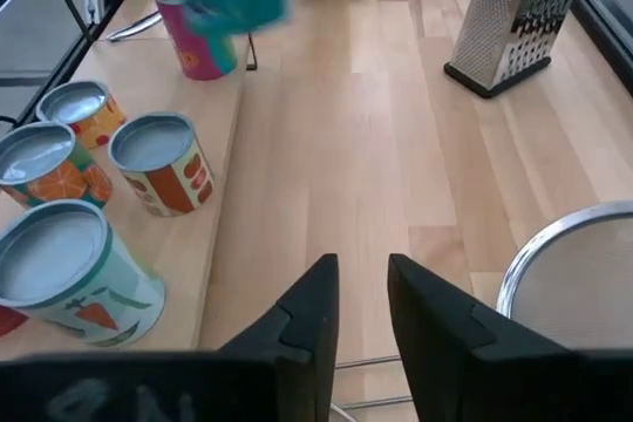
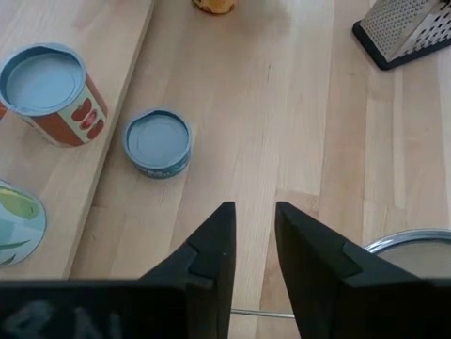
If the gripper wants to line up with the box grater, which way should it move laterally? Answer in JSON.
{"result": "right"}
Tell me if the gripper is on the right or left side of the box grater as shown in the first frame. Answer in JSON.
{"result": "left"}
